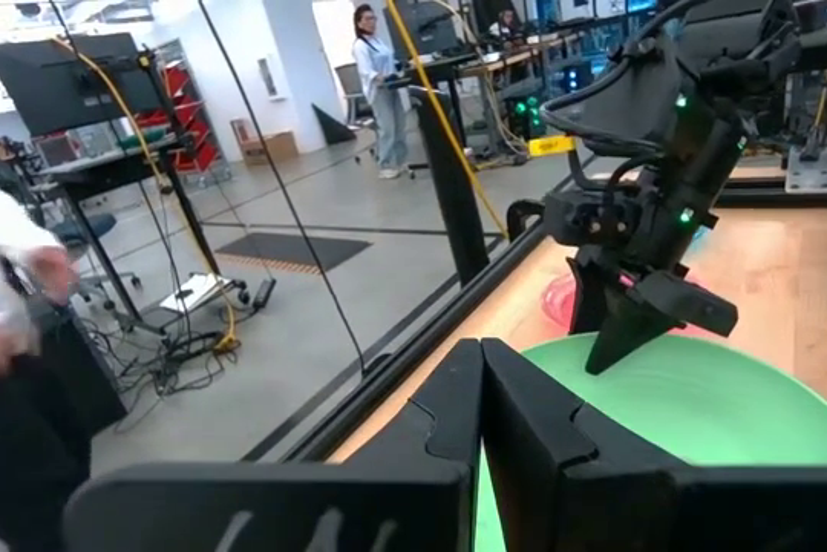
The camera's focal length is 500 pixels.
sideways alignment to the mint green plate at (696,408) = Right by 164 millimetres
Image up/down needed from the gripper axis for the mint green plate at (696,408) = Down
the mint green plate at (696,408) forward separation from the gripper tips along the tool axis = 190 millimetres
